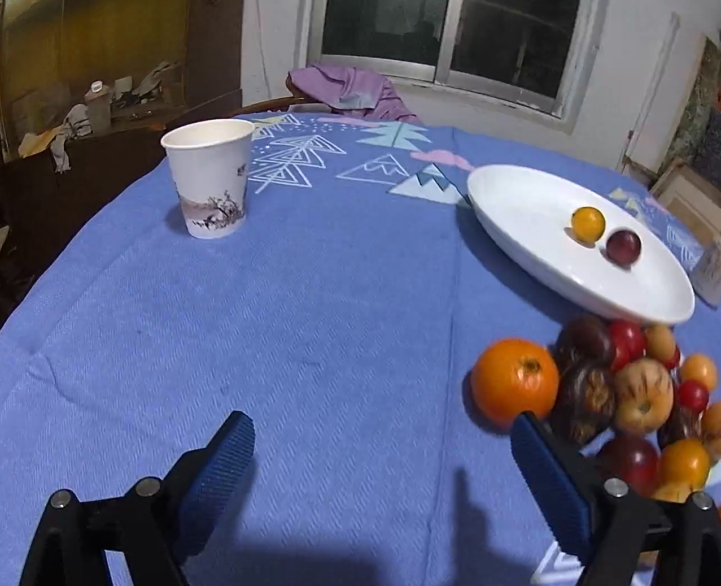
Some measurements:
Operator: Give an estimate of the distance between the small yellow fruit seen at (588, 223) and the white oval plate seen at (528, 215).
Robot: 6.5 cm
Operator: Looking at this photo, is the small yellow fruit seen at (588, 223) or the paper cup seen at (212, 177) farther from where the picture was taken?
Robot: the small yellow fruit
Operator: In this picture, how far from the camera is point (131, 129)?
Robot: 78.6 cm
Operator: How far from the camera would you say the white oval plate seen at (528, 215) is?
Robot: 32.6 cm
Operator: Which is nearer to the camera, would you say: the dark red fruit seen at (623, 247) or the big orange seen at (515, 379)?
Robot: the big orange
